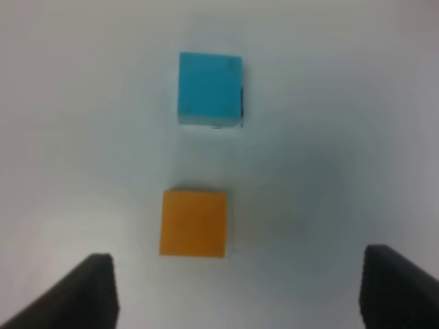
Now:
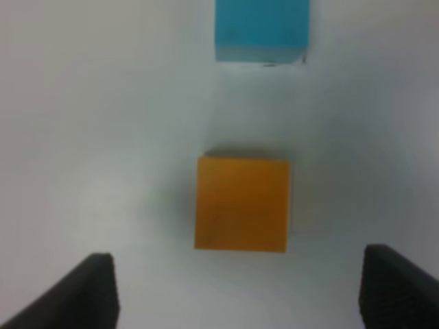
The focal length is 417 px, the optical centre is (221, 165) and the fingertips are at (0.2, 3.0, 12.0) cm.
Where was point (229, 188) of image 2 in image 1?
[185, 211]
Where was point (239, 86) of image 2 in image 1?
[195, 142]
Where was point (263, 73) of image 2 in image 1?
[211, 133]
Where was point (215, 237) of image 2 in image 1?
[174, 246]
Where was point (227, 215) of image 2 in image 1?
[183, 230]
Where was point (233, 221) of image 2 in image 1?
[187, 235]
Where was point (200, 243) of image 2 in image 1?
[163, 251]
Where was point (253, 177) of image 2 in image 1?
[202, 204]
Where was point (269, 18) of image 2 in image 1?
[215, 97]
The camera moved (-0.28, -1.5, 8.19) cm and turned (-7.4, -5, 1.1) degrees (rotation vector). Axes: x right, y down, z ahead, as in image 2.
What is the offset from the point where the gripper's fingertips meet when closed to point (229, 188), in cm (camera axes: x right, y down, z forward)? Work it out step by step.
Same point in image 1: (185, 211)
Lens distortion: small
With the camera's turn undone = (185, 211) rotated by (7.4, 5, -1.1) degrees = (222, 157)
Disparity in y = 157 - 188 = -31 px
Pixels from centre = 157 - 165 = -8 px
Depth = (focal length × move down - pixels from centre × move ahead) / disparity = (417 × (-1.5) - (-8) × 8.19) / (-31) = (-625.5 - (-65.52)) / (-31) = -559.98 / (-31) = 18.1 cm
Right of the camera = (x - centre x) × depth / focal length = (229 - 221) × 18.1 / 417 = 0.3 cm
Down from the camera = (y - centre y) × depth / focal length = (188 - 165) × 18.1 / 417 = 1.0 cm
Offset = (right, down, depth) - fingertips = (0.3, 1.0, 18.1) - (0.2, 3.0, 12.0) = (0.1, -2.0, 6.1) cm
Between the fingers? no
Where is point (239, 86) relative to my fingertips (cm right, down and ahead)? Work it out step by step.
Same point in image 1: (195, 142)
Lens distortion: small
With the camera's turn undone = (195, 142) rotated by (7.4, 5, -1.1) degrees = (230, 88)
Disparity in x = 230 - 239 = -9 px, too small to triangulate
Depth by eye ≈ 22.1 cm
Right of the camera = (x - centre x) × depth / focal length = (239 - 221) × 22.1 / 417 = 1.0 cm
Down from the camera = (y - centre y) × depth / focal length = (86 - 165) × 22.1 / 417 = -4.2 cm
Offset = (right, down, depth) - fingertips = (1.0, -4.2, 22.1) - (0.2, 3.0, 12.0) = (0.8, -7.2, 10.1) cm
Between the fingers? no
